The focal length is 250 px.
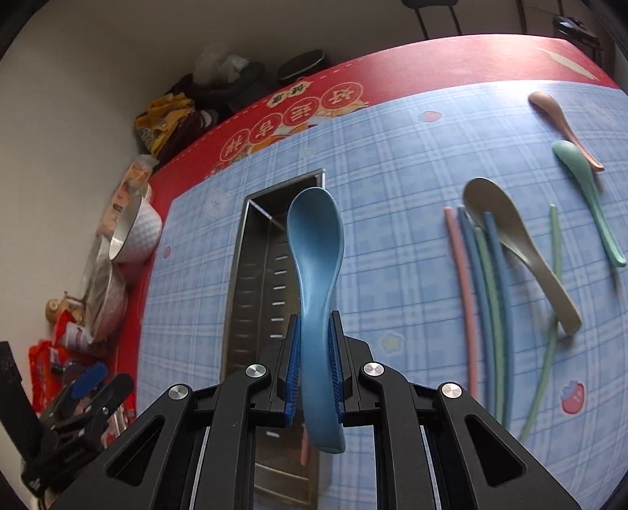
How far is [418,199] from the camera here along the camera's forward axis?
0.208 meters

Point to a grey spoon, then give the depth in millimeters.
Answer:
[517, 245], 140 millimeters

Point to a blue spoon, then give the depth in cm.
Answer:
[316,253], 13.8 cm

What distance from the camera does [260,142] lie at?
0.379m

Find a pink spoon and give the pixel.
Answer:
(561,120)

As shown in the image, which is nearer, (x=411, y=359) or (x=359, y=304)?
(x=411, y=359)

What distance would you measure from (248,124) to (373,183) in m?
0.336

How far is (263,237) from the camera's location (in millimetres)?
269

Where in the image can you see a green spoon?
(590, 193)

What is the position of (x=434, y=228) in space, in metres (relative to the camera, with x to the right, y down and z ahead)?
(0.100, -0.023, 0.190)

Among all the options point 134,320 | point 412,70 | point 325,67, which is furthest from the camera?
point 325,67

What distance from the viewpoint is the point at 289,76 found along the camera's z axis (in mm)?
814

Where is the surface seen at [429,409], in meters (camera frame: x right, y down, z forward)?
(0.036, 0.047, 0.060)

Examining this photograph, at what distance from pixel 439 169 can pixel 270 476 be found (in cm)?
32.7

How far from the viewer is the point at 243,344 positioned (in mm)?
209

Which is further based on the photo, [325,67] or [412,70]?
[325,67]

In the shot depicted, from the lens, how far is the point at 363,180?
0.804ft

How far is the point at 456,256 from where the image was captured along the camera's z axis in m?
0.172

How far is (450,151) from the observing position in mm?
209

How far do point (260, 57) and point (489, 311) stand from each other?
125.1cm

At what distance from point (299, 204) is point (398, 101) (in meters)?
0.243
